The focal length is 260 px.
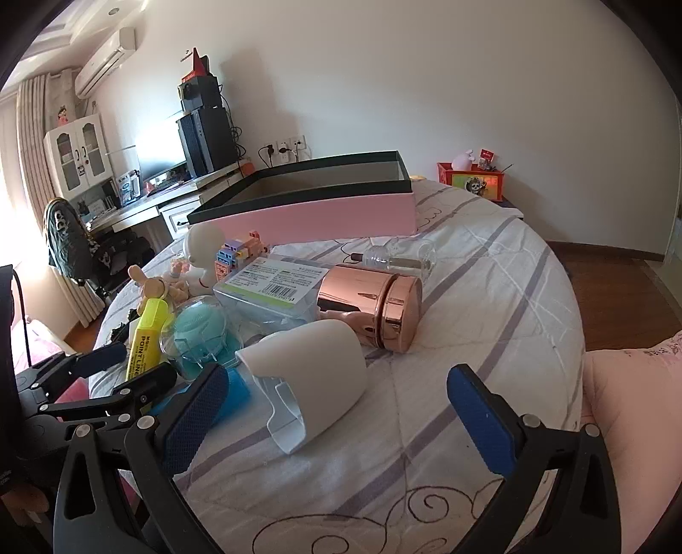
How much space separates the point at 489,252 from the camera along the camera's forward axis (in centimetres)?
21.1

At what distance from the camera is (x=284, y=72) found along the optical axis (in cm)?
105.5

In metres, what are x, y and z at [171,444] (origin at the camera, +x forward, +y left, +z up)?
(0.059, 0.051, -0.047)

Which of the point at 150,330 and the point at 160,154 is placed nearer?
the point at 150,330

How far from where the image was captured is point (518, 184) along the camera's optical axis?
119.6 cm

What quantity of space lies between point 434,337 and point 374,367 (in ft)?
0.14

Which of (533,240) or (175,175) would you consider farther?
(175,175)

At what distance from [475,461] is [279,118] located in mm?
1604

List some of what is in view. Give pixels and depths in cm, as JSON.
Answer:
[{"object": "rose-gold canister", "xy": [375, 307], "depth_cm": 13.4}]

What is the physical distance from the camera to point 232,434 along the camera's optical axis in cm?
11.6

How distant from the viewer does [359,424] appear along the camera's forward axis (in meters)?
0.11

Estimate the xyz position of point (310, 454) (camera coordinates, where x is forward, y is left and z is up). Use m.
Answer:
(0.104, 0.012, -0.074)

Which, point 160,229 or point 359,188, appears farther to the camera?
point 160,229

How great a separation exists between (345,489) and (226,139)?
158.7 centimetres

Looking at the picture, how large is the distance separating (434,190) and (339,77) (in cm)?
120.1

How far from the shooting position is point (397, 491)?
0.276ft

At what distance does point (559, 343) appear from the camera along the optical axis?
4.73 inches

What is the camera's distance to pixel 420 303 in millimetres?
156
